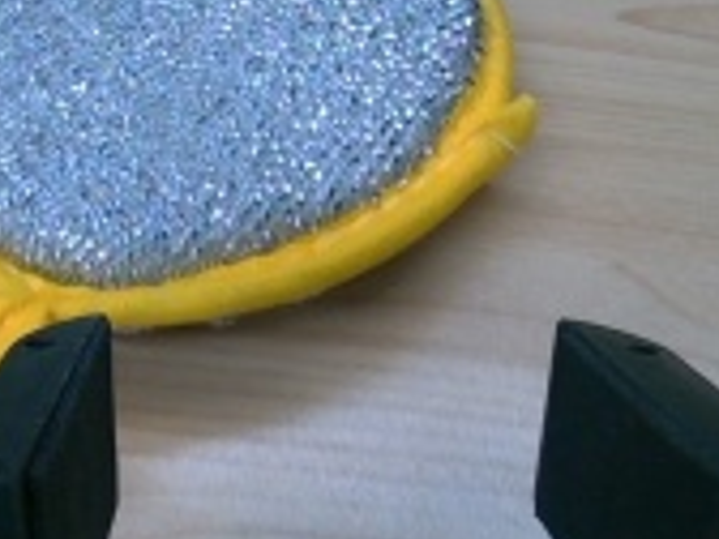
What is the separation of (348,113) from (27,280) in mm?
59

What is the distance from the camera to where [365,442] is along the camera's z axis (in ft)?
0.515

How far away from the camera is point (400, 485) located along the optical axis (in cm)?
15.2

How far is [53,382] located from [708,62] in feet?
0.514

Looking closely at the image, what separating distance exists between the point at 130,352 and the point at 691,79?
4.78 inches

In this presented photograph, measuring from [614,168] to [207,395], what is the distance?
87 mm

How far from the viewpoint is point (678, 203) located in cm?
17.9

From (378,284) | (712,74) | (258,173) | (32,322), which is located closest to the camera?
(32,322)

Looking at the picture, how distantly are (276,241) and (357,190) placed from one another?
0.015m

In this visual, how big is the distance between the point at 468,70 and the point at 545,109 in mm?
34

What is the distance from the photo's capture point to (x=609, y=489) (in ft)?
0.295

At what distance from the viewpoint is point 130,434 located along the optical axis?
6.30 inches

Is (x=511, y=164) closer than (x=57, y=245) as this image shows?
No

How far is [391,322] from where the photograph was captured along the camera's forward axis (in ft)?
0.553

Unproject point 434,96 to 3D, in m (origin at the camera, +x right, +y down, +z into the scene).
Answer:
(0.012, -0.028, 0.159)

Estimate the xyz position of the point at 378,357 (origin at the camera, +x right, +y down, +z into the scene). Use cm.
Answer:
(0.3, 1.6, 16.5)

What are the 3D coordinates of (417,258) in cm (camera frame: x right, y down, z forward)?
(1.0, -0.2, 17.6)

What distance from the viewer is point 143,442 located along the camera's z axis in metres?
0.159

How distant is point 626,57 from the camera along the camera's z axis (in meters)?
0.198

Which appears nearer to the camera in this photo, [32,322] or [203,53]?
[32,322]

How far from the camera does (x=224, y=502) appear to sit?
152 millimetres

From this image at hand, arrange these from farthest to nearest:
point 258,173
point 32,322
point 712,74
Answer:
point 712,74 → point 258,173 → point 32,322

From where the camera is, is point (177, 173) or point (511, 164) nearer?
point (177, 173)
